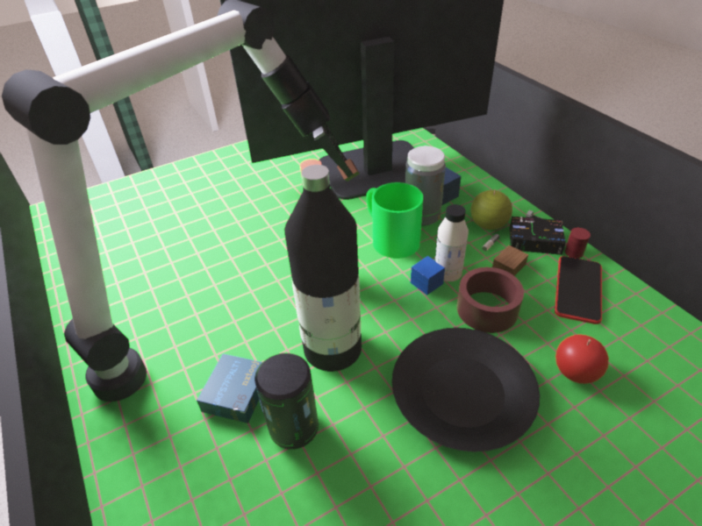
Query: Is the cylinder at (577, 243) nearer to the camera than the bottle at (325, 273), or the other way round?
Result: The bottle
Query: When you look at this picture and think about how far things are from the camera, which would you say is nearer, the point at (189, 366) or the point at (26, 103)?
Result: The point at (26, 103)
Query: What's the straight distance from the bottle at (325, 273) over to the cylinder at (577, 243)?
Result: About 49.4 cm
Query: Verify: the point at (492, 347) has smaller depth from the camera than the can at (288, 400). Reply YES or NO.
Result: NO
Query: Is the point at (333, 334) further back in the scene than the point at (359, 137)? Reply YES or NO.
Result: NO
